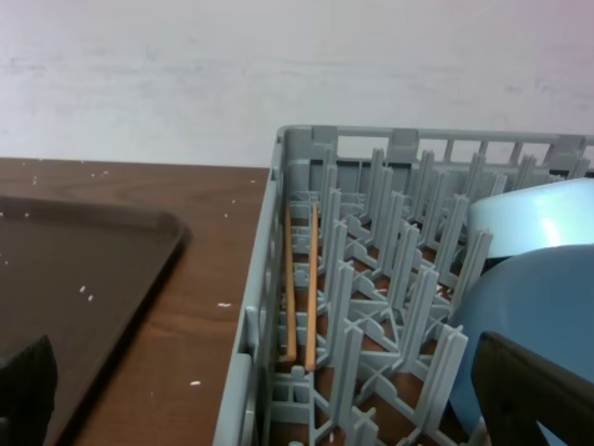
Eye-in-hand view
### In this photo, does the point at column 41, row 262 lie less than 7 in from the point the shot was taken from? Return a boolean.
false

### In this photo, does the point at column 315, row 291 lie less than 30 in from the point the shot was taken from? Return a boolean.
true

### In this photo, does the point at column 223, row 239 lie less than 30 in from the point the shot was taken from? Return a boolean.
true

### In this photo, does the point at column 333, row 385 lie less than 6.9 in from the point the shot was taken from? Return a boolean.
false

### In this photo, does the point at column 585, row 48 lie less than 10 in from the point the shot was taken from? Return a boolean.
false

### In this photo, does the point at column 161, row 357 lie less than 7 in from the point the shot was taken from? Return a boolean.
false

